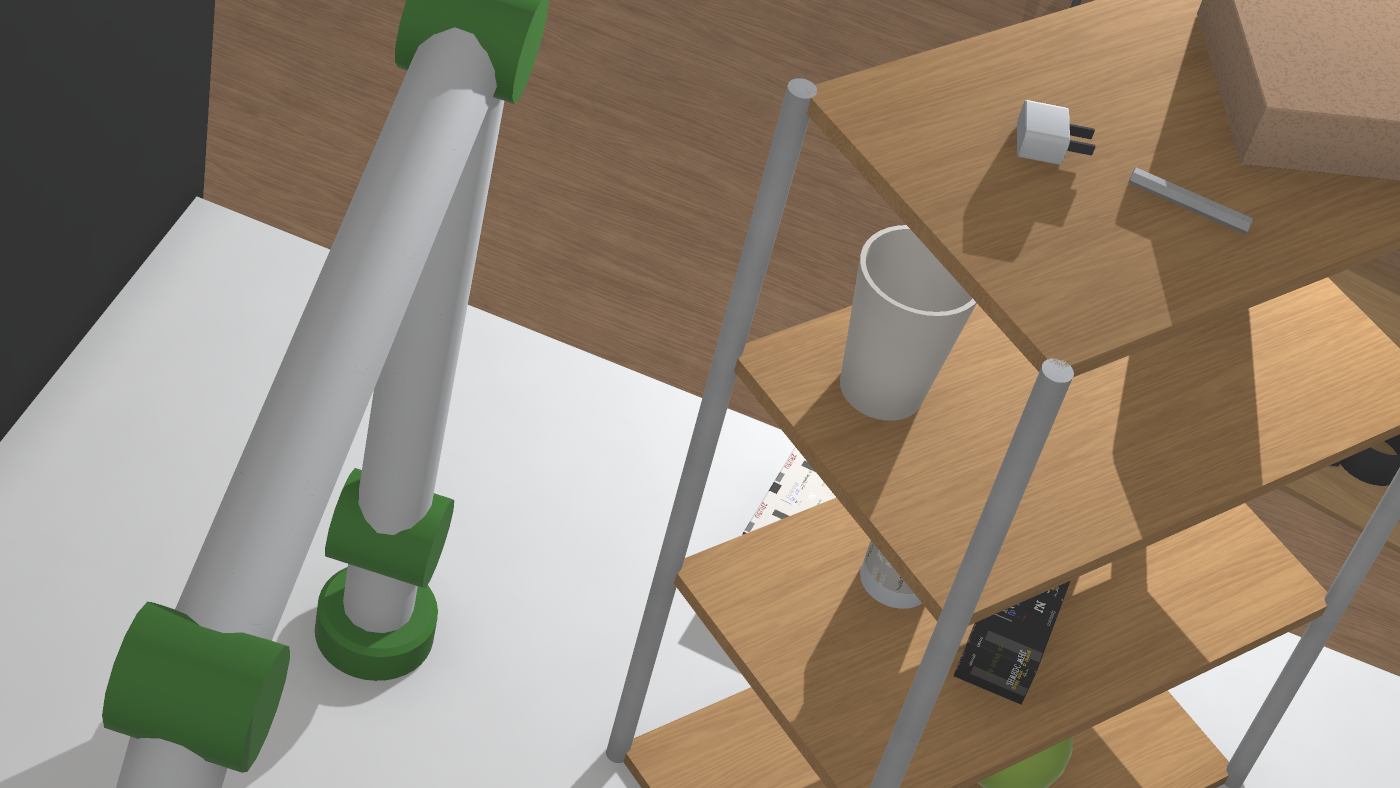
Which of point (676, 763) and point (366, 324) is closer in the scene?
point (366, 324)

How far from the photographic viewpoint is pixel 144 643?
1.177 metres

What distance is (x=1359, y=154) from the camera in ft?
4.424

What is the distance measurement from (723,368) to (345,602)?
0.407 metres

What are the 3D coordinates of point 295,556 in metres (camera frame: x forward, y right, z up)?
(1.231, -0.193, -0.077)

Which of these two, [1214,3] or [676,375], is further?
[676,375]

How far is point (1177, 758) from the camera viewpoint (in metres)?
1.828

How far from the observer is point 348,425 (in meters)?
1.270

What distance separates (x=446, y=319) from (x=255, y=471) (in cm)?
31.8

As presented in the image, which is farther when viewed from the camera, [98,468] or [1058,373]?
[98,468]

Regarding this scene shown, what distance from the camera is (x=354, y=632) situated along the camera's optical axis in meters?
1.740

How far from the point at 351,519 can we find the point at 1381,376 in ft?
2.140

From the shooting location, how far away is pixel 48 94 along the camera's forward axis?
1686 millimetres

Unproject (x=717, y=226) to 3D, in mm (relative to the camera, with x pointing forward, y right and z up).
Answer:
(3260, 22, 211)

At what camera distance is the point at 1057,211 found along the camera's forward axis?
1297mm

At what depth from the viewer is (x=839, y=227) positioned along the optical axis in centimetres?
330.1

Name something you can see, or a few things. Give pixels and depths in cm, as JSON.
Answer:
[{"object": "cup", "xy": [895, 333], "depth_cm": 139.1}]

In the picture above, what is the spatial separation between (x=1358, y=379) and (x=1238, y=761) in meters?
0.377
